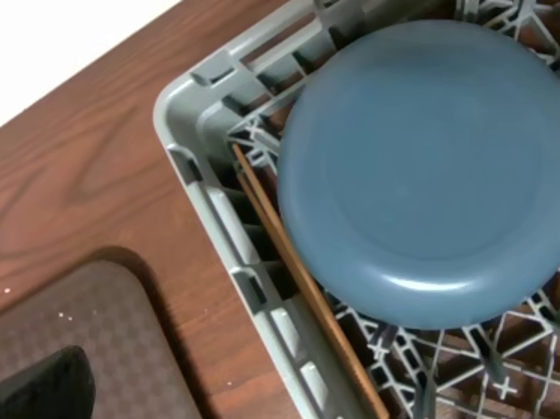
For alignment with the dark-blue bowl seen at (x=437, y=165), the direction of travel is right.
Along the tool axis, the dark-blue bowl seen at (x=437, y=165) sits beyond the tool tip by 7.3 inches.
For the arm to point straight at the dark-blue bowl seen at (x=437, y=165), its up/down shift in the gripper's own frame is 0.8 inches down.
